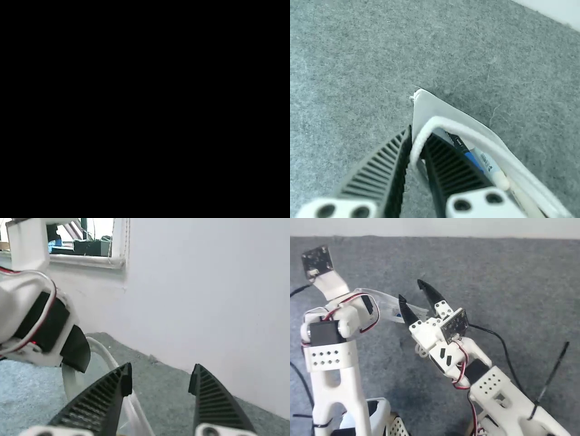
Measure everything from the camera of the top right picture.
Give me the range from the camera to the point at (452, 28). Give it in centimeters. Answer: 31.5 cm
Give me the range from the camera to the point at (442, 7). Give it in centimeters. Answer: 32.1 cm
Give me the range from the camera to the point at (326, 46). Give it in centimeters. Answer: 28.1 cm
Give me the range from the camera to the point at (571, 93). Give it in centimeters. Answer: 32.6 cm
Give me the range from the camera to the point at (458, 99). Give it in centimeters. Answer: 29.3 cm
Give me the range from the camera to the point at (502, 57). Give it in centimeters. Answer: 31.8 cm
